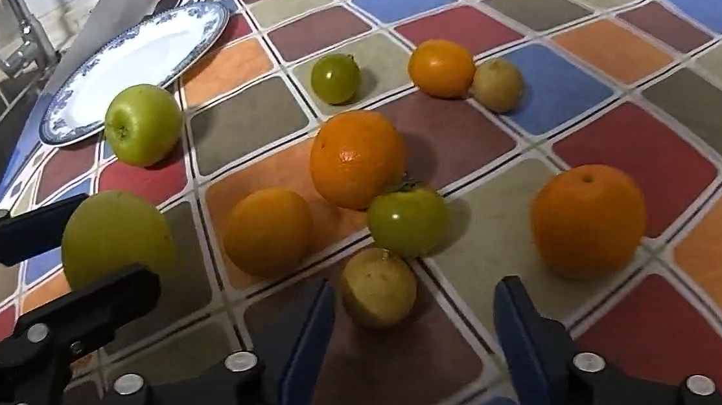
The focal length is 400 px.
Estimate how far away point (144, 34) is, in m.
0.34
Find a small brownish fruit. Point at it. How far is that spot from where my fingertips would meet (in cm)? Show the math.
Where the fingertips would meet: at (416, 287), depth ≈ 12.9 cm
Small brownish fruit: at (378, 288), depth ≈ 12.3 cm
Forward = object depth − fingertip depth = 12.3 − 12.9 = -0.6 cm
Right of the fingertips ≈ -1.2 cm
Down from the fingertips ≈ -0.2 cm
Distance = √(forward² + right² + down²) = √((-0.6)² + (-1.2)² + (-0.2)²) = 1.4 cm
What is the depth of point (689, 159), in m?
0.17
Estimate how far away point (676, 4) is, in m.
0.27
